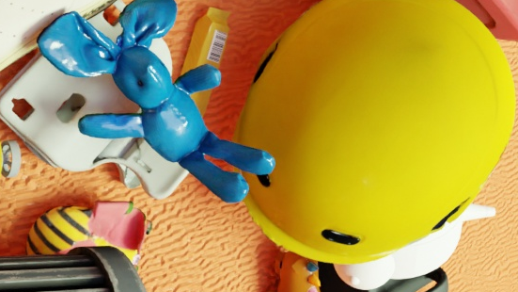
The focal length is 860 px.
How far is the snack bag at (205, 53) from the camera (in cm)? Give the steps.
Edges: (227, 11), (199, 111)
Actual size: about 8.4 cm
Size in the image = sqrt((227 - 199)^2 + (111 - 11)^2) = 104 px
Depth = focal length * actual size / size in the image = 860 * 8.4 / 104 = 69.5 cm
